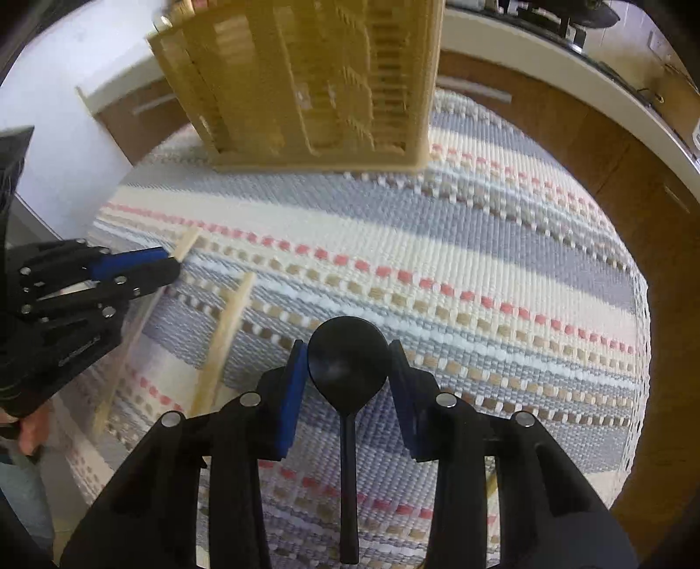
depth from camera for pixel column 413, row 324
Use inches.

I'd estimate 5.6 inches.

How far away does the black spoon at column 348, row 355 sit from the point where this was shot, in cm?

11.3 centimetres from the camera.

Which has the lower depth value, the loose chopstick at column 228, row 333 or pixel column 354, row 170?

I'd say the loose chopstick at column 228, row 333.

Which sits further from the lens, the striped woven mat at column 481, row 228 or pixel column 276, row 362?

Probably the striped woven mat at column 481, row 228.

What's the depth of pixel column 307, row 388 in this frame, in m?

0.133 metres.

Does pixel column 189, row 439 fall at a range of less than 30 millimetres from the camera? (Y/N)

N

